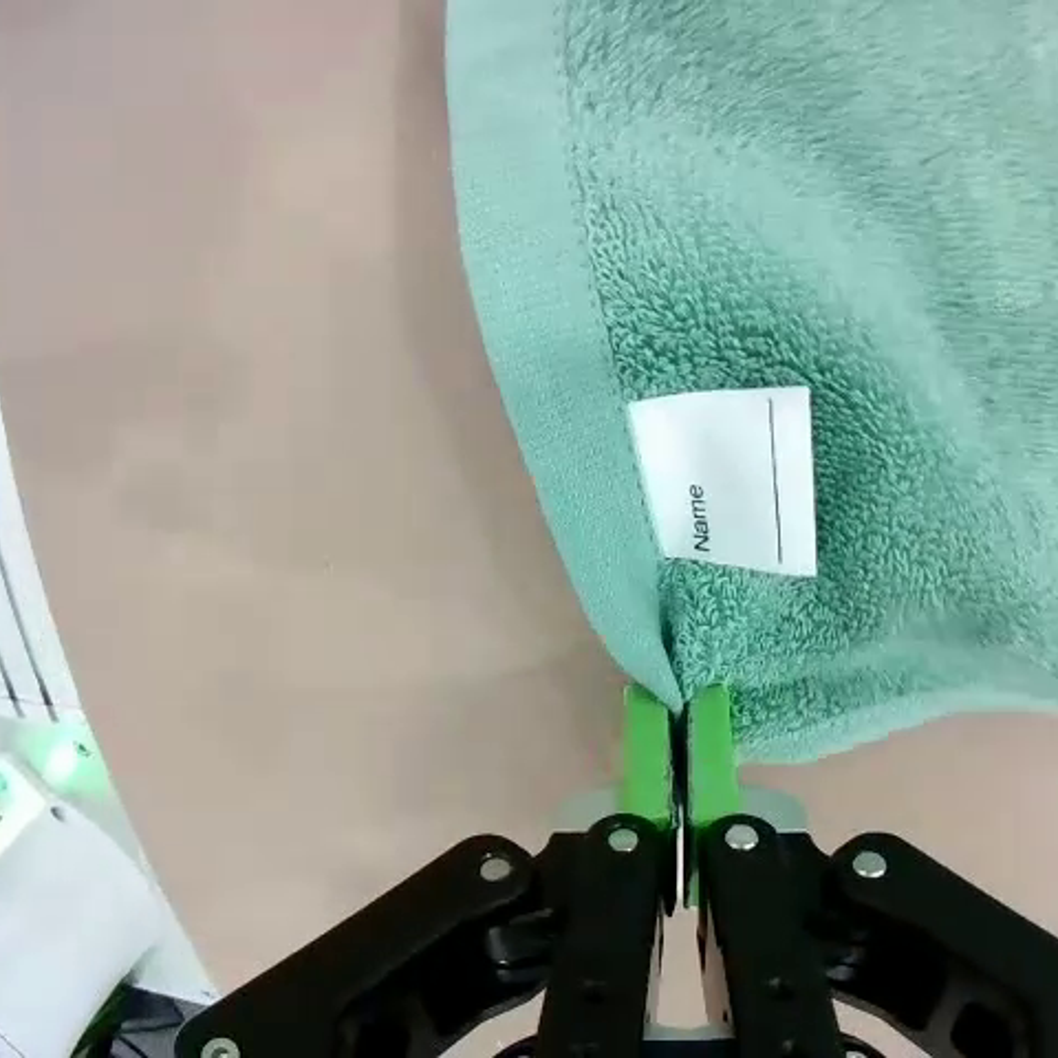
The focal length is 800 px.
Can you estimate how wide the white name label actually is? 29 millimeters
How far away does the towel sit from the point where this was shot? 138 millimeters
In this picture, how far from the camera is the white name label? 135 millimeters
